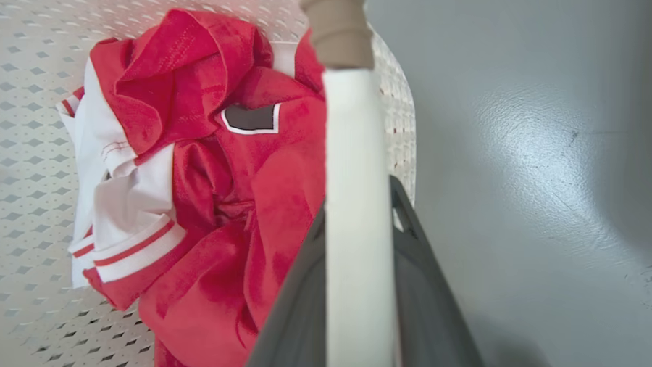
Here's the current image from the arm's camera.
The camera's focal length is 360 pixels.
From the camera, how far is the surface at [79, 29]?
About 190 millimeters.
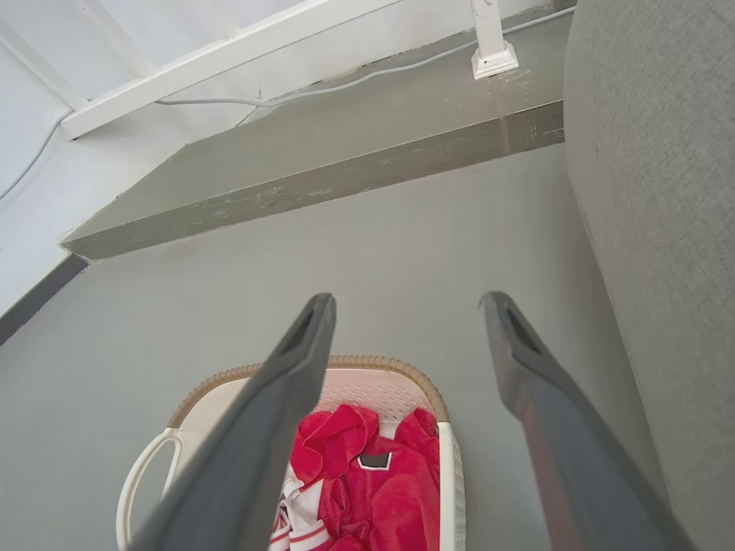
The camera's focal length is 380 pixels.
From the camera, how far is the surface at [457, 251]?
About 516 millimeters.
